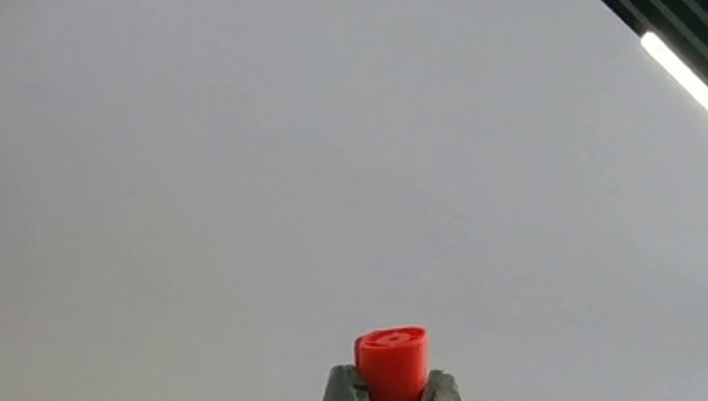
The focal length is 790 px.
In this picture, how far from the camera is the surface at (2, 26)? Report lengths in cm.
About 86.0 cm from the camera.
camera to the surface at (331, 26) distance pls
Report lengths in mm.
The surface at (331, 26) sits about 846 mm away.
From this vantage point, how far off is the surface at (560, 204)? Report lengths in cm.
80.5 cm or so.
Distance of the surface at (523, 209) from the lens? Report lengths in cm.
Looks like 80.5 cm.
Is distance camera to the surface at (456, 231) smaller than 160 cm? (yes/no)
yes
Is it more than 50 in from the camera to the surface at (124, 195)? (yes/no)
no
